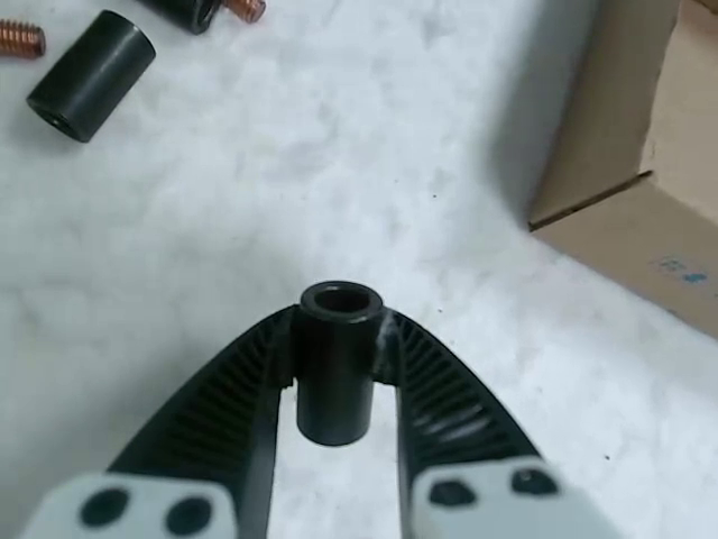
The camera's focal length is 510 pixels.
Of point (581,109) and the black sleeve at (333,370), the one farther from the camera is point (581,109).
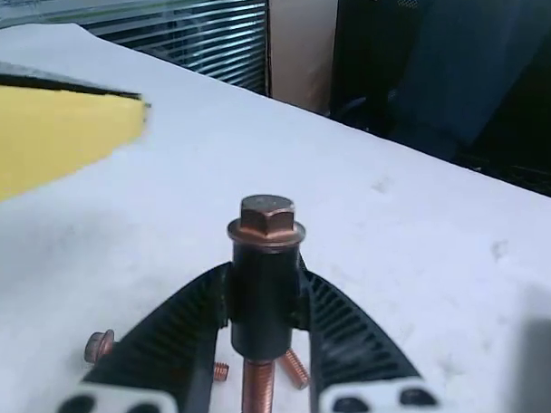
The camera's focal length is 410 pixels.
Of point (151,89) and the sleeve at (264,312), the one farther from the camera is point (151,89).
